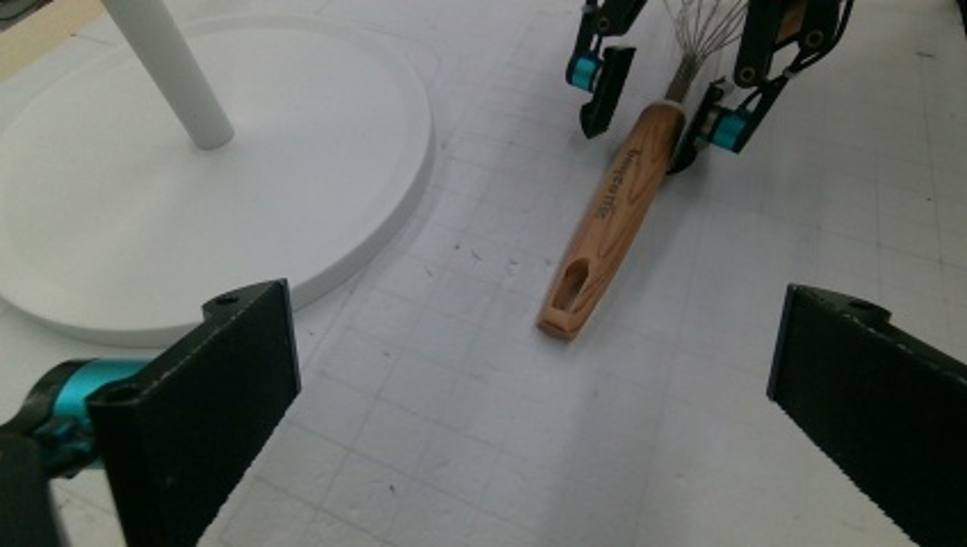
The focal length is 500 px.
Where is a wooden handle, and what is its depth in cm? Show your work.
Position in the image: (616, 210)
Edge pixels: (589, 209), (634, 231)
Size in the image = sqrt((634 - 589)^2 + (231 - 209)^2) = 50 px
True size ≈ 2.0 cm
Distance = focal length * true size / size in the image = 500 * 2.0 / 50 = 20.0 cm
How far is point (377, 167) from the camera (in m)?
0.226
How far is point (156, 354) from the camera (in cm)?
18.7
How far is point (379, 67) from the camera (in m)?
0.267
